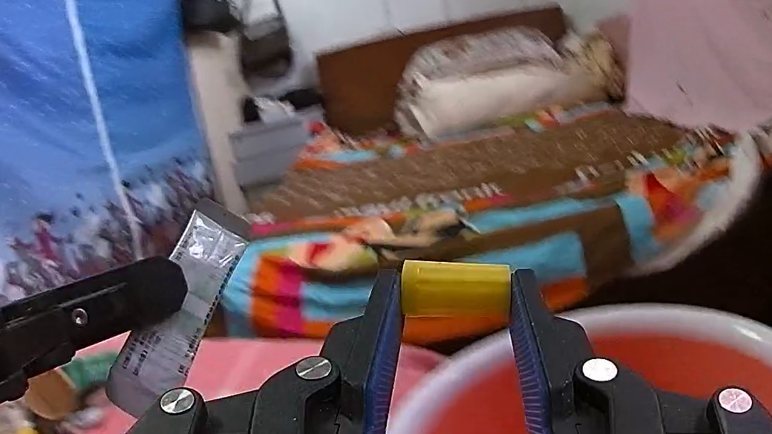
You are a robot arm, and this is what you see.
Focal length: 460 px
Can you estimate how wide the yellow cap at <430, 286> actually is (inches)?

To grasp the yellow cap at <430, 286>, the gripper must open about 0.5 inches.

Give me a length estimate for the yellow cap at <430, 286>. Report lengths in inches.

A ruler laid along the yellow cap at <430, 286> would read about 1.1 inches.

